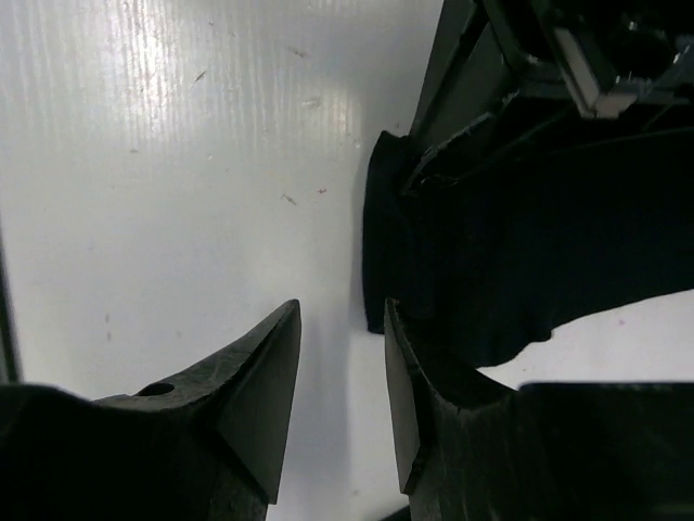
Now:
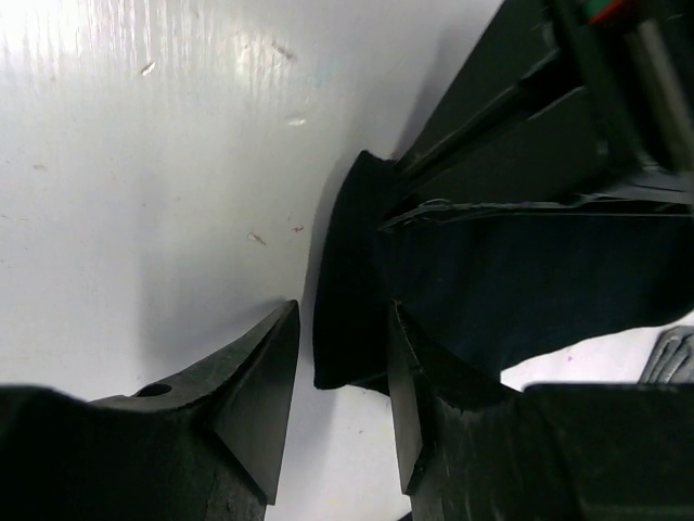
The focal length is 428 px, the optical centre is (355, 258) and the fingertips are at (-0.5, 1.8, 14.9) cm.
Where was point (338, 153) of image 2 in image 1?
[357, 132]
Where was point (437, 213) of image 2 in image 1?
[438, 164]
